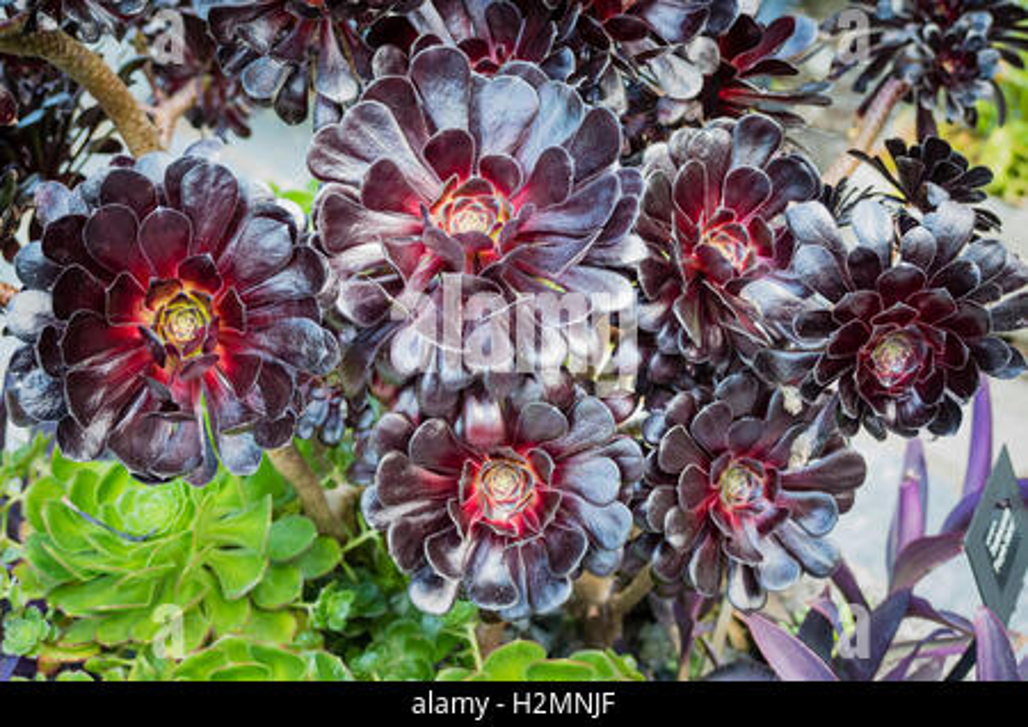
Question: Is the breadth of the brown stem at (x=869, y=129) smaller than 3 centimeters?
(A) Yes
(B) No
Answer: A

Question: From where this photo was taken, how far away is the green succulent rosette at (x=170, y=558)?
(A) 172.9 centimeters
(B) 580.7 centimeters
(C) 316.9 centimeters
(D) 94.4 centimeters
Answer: D

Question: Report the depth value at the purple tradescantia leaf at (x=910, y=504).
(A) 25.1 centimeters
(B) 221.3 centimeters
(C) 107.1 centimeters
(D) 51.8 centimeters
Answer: C

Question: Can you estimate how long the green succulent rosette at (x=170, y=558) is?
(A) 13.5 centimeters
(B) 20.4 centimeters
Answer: B

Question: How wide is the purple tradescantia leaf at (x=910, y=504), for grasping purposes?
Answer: 2.1 centimeters

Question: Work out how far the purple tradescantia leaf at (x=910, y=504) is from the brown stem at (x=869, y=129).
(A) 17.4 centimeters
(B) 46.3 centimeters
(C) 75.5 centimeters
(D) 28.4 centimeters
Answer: D

